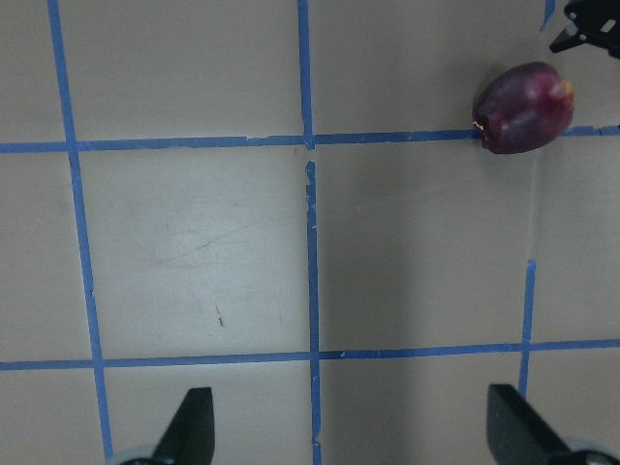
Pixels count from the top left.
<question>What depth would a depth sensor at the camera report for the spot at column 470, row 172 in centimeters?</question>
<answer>46.9 cm</answer>
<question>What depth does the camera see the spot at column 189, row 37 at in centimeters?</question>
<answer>43.3 cm</answer>
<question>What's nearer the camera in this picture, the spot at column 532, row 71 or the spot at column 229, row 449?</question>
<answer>the spot at column 532, row 71</answer>
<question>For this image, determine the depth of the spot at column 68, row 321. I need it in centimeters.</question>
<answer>48.5 cm</answer>
